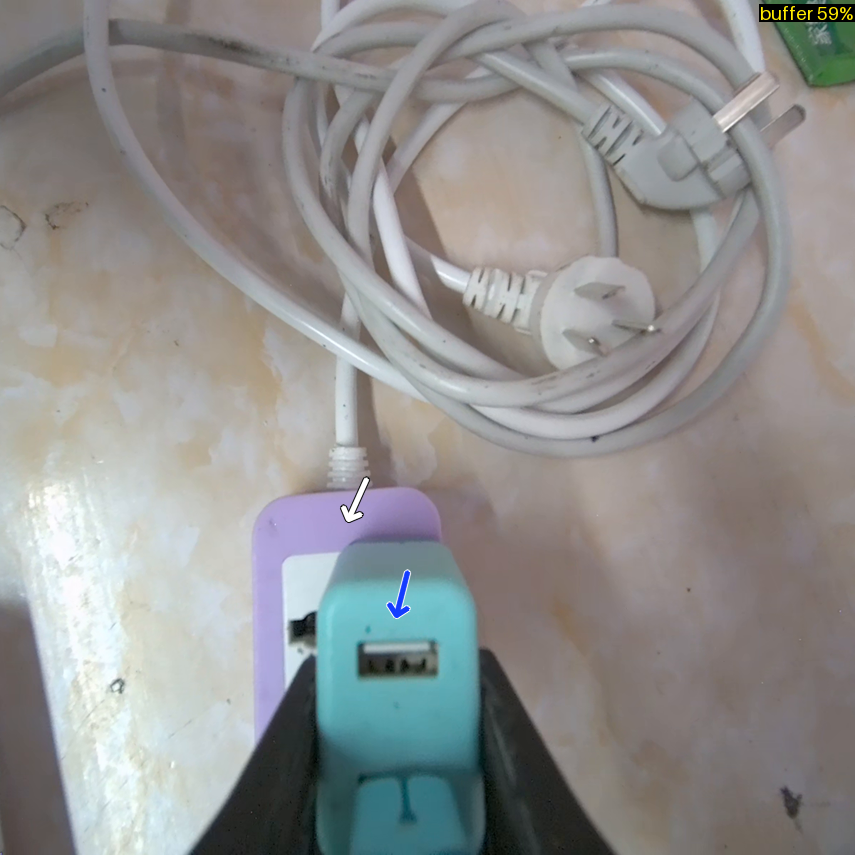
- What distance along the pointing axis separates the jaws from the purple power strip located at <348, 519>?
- 3.5 centimetres
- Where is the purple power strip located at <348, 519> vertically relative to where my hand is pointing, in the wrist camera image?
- 0.9 centimetres up
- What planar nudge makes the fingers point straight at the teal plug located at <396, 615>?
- 0.1 centimetres right, 2.6 centimetres up
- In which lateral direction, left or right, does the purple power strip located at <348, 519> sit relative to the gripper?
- left
